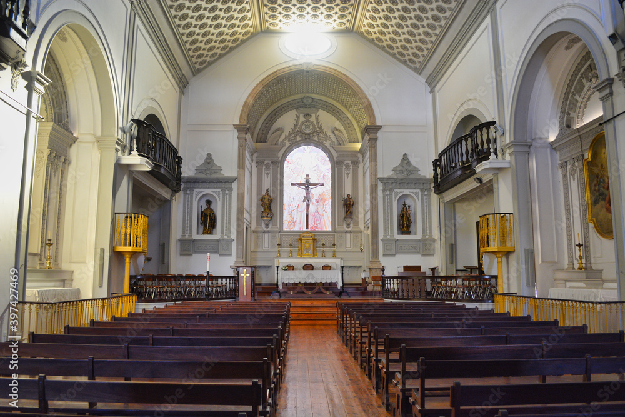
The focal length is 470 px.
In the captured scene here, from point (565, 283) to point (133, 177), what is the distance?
9.90m

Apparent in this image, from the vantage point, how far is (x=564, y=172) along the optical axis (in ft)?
33.7

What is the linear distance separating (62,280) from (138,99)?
4.85 meters

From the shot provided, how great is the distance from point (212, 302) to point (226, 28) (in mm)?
9269

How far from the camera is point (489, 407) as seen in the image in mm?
2457

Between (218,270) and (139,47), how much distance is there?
7444mm

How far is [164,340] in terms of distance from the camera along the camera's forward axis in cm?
402

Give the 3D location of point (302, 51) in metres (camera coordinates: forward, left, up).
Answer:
(17.23, 0.35, 5.71)

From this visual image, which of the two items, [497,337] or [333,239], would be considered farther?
[333,239]

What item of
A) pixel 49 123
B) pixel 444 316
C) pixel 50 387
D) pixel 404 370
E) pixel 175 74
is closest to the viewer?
pixel 50 387

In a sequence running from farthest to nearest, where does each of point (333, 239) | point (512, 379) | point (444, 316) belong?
point (333, 239) → point (444, 316) → point (512, 379)

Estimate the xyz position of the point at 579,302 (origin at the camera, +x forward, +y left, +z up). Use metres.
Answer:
(7.02, -3.96, -1.40)

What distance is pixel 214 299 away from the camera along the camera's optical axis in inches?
499

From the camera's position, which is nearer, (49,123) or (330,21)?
(49,123)

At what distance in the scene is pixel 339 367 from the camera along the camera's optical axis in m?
6.24

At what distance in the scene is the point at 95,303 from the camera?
26.2 feet

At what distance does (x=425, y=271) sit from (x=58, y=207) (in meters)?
11.3

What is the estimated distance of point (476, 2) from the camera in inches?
480

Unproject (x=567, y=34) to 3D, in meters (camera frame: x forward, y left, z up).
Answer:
(8.88, -4.78, 3.27)

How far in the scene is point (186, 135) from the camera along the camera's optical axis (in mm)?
16578

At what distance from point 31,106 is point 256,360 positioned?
539 cm

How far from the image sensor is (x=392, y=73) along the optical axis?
17234 mm

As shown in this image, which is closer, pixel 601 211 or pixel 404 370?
pixel 404 370
